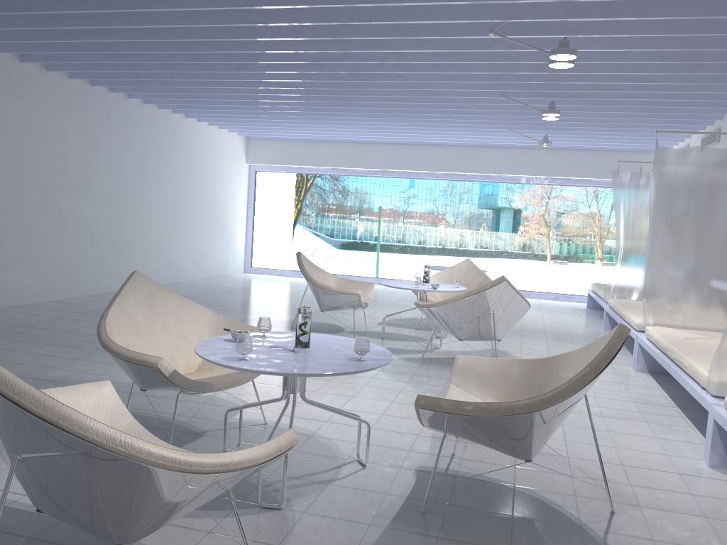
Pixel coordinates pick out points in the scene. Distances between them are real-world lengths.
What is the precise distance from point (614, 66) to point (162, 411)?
14.5 ft

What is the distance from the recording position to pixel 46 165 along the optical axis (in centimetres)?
673

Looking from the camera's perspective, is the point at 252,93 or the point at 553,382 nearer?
the point at 553,382

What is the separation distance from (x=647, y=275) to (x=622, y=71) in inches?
67.3

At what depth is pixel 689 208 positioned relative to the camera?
5.10m

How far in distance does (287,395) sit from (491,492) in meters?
0.94

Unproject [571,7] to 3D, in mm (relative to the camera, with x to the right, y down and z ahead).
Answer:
(1321, -1681, 3991)

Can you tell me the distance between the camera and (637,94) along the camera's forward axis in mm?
6169

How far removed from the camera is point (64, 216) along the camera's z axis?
7.06m

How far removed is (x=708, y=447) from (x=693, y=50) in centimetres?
315

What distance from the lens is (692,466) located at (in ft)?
10.1

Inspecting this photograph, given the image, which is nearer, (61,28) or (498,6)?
(498,6)

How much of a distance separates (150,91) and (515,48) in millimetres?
4619

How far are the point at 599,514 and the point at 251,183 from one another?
9916mm

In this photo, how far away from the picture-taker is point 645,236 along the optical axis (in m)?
7.22

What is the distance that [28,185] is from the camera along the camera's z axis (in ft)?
21.4

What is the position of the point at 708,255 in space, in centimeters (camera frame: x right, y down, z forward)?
(278, -13, 507)

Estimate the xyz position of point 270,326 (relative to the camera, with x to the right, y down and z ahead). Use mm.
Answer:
(-425, 247, 2864)

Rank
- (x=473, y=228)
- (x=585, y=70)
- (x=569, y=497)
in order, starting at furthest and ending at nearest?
(x=473, y=228), (x=585, y=70), (x=569, y=497)

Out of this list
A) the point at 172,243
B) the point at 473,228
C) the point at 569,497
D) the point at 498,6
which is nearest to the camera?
the point at 569,497

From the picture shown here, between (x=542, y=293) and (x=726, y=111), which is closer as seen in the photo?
(x=726, y=111)

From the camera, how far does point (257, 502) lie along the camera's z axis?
239cm

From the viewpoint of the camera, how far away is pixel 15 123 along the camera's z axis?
6.29 meters
